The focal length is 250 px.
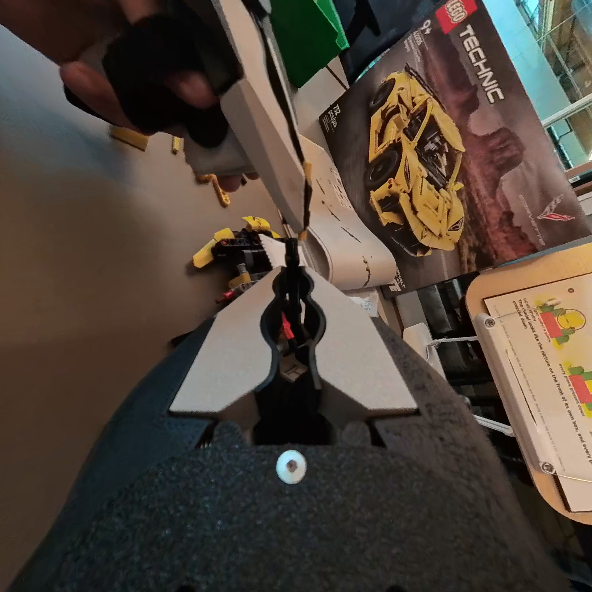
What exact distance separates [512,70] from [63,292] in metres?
0.534

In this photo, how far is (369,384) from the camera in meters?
0.070

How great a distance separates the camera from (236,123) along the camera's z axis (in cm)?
10.4

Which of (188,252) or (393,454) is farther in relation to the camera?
(188,252)

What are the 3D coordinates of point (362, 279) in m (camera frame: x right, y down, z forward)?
(0.088, -0.022, 0.330)

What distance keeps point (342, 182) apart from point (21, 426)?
0.506m

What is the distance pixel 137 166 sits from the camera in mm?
194

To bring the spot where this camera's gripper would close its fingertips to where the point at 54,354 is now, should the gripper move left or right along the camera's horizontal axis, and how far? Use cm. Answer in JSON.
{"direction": "left", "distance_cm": 12.5}

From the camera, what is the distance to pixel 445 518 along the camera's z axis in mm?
43

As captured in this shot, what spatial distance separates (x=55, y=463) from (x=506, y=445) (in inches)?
110.77

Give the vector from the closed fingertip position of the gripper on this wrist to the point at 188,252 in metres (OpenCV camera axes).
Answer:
(-0.086, -0.020, 0.050)

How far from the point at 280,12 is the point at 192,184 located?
32.0 centimetres

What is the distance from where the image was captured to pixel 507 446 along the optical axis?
1.974 m

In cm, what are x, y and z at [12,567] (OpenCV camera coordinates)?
(-11.5, 11.0, 10.1)

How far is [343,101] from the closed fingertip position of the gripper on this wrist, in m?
0.465

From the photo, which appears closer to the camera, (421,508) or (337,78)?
(421,508)

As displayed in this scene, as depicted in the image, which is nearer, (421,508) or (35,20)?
(421,508)

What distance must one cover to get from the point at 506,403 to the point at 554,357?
8.9 cm

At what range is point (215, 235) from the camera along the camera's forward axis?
0.676ft

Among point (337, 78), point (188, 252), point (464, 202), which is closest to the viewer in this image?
point (188, 252)

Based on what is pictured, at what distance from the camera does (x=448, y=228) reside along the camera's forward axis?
0.381m

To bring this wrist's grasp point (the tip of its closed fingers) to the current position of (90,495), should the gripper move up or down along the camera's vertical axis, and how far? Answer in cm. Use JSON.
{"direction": "down", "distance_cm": 5.5}

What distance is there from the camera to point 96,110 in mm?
138

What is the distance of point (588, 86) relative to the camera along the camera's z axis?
2929 millimetres

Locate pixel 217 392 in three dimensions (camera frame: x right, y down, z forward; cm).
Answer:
(-2.2, 2.6, 6.8)

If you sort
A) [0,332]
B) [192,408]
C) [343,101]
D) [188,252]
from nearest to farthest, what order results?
[192,408] < [0,332] < [188,252] < [343,101]

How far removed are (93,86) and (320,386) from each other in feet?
0.589
